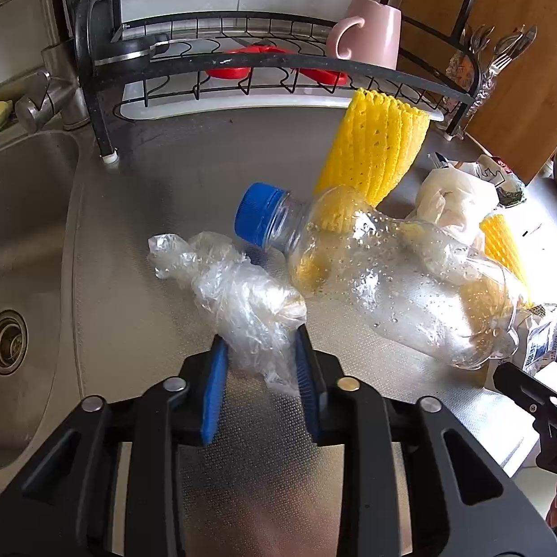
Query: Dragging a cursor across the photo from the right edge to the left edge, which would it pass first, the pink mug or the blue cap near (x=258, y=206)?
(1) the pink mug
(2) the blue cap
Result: (1) the pink mug
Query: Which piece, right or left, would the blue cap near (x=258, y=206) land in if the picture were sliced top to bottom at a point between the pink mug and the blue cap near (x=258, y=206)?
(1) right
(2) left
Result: (2) left
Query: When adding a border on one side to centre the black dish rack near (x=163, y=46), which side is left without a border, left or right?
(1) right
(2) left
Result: (1) right
